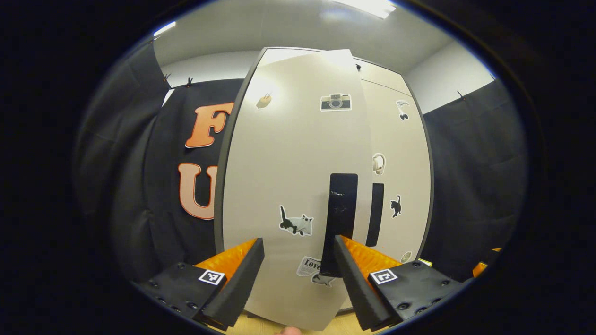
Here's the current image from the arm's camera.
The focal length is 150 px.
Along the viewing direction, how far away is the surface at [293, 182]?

about 22.0 centimeters

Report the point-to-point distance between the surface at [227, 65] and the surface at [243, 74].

about 23.4 centimeters

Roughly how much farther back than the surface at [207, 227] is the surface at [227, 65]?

about 20.4 centimeters

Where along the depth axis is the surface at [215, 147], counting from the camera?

about 67.9 centimeters

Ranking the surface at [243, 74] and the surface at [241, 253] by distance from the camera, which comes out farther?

the surface at [243, 74]

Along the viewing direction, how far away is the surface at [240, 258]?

about 9.5 centimeters

